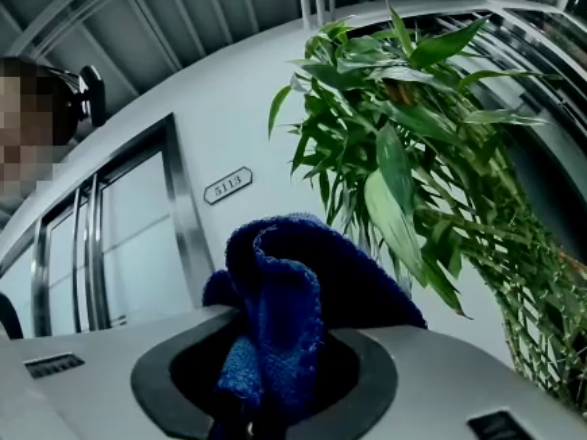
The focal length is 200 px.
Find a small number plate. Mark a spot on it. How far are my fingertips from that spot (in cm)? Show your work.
Where the fingertips would meet: pixel (259, 289), depth ≈ 10.7 cm
Small number plate: pixel (230, 185), depth ≈ 98.2 cm
Ahead = object depth − fingertip depth = 98.2 − 10.7 = 87.5 cm
Right of the fingertips ≈ -19.8 cm
Down from the fingertips ≈ -8.8 cm
Straight-line distance = √(ahead² + right² + down²) = √(87.5² + (-19.8)² + (-8.8)²) = 90.1 cm
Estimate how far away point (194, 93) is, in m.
1.46
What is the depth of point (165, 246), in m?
0.99
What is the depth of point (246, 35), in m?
1.76
